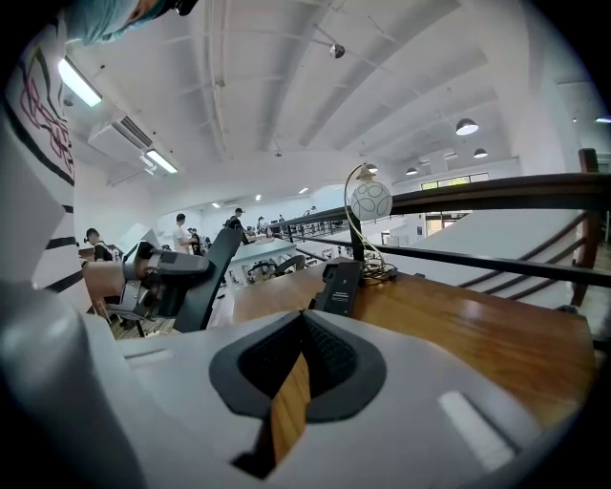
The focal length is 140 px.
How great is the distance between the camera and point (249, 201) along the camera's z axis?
5.017 m

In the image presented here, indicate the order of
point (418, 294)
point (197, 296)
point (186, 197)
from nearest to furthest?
point (197, 296) < point (418, 294) < point (186, 197)

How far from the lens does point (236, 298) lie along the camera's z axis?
56.2 centimetres

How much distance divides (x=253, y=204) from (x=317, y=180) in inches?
95.81

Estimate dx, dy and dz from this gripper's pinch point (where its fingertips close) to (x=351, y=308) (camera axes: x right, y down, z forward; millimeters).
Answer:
(126, 108, 214)

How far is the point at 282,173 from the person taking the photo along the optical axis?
434.0 centimetres

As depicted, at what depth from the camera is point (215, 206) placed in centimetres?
491.1

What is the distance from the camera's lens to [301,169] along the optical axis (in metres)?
4.450

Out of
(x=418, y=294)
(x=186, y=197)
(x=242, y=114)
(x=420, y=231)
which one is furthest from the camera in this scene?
(x=420, y=231)

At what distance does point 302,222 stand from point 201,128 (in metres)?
3.418

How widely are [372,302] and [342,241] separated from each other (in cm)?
65.0

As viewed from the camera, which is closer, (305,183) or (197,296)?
(197,296)

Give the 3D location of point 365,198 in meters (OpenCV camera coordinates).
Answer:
(0.184, -0.126, 0.396)

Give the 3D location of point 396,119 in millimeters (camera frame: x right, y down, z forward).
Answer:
(2679, -3443, 2951)

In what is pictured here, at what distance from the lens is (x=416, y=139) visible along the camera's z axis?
3.522 meters

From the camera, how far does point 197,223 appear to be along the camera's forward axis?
485.1 cm

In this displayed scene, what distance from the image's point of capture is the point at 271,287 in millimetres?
601

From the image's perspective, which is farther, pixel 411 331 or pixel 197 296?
pixel 411 331

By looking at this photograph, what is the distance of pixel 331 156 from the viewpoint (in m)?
4.593

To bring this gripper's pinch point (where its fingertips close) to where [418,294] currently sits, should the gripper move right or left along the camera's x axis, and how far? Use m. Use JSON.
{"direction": "right", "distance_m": 0.340}

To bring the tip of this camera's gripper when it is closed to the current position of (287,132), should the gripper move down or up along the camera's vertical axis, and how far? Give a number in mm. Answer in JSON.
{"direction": "up", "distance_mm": 3173}

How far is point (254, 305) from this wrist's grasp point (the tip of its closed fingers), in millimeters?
450

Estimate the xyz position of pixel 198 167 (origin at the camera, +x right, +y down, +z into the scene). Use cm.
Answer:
(-322.9, -228.1, 364.4)

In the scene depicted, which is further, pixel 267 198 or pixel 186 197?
pixel 267 198

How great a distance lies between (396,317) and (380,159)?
6.235 meters

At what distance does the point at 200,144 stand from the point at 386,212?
455.3cm

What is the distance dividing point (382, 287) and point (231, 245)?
0.453 m
